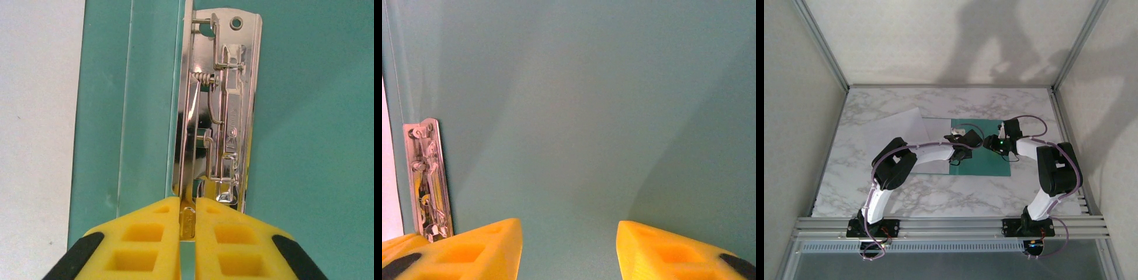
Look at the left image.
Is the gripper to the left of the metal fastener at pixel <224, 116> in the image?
yes
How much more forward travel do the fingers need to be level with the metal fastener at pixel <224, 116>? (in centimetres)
approximately 2.2 centimetres
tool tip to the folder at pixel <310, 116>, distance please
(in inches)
approximately 2.7 inches
